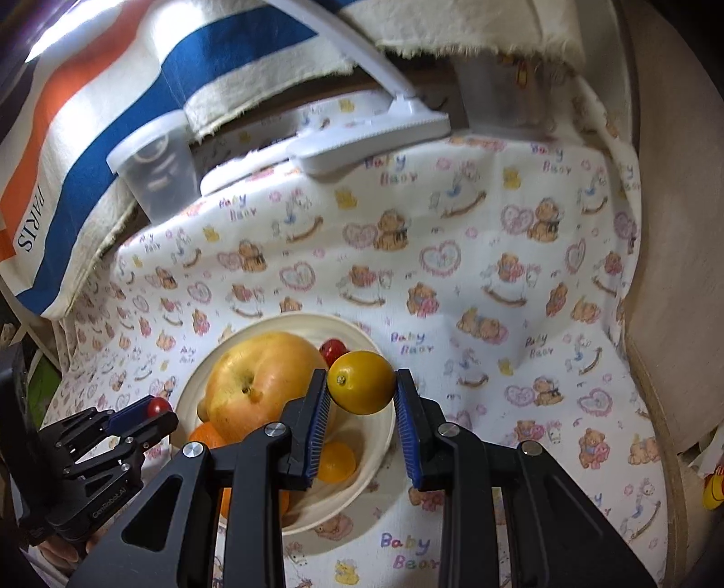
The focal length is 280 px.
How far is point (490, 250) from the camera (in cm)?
21.1
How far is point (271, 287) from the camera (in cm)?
27.1
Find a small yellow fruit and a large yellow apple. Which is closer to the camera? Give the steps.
Small yellow fruit: at (360, 380), depth ≈ 10.3 cm
Large yellow apple: at (267, 370), depth ≈ 14.3 cm
Comparison: 10.3 < 14.3
Answer: small yellow fruit
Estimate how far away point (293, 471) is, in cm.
6.3
